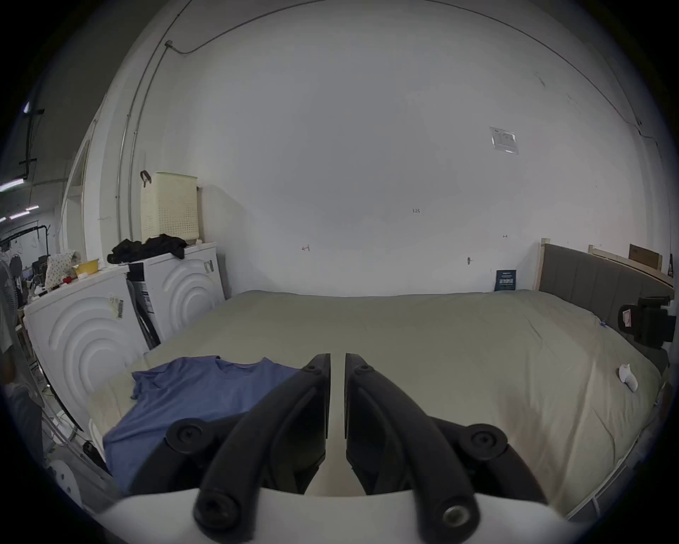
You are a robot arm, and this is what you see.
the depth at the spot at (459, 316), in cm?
76.1 centimeters
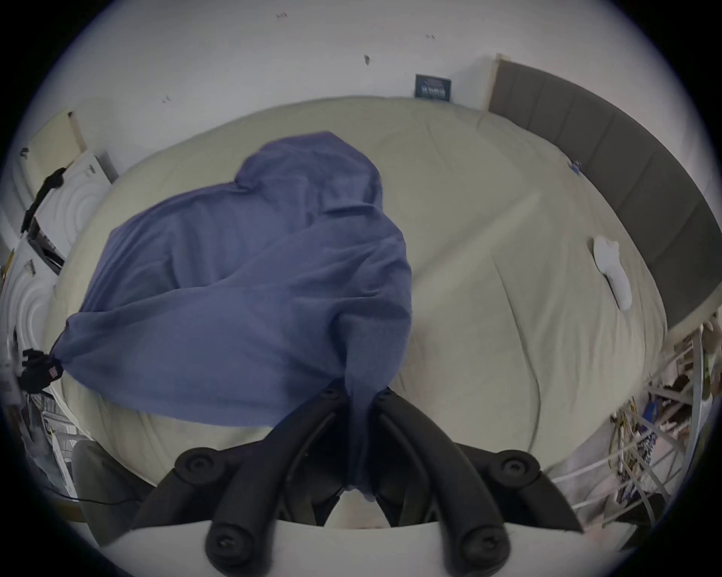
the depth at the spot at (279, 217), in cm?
22.0 centimeters
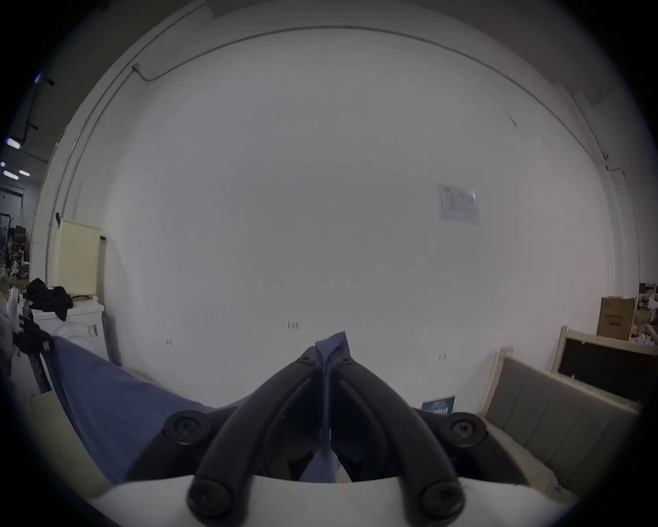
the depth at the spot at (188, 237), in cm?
73.0 centimeters
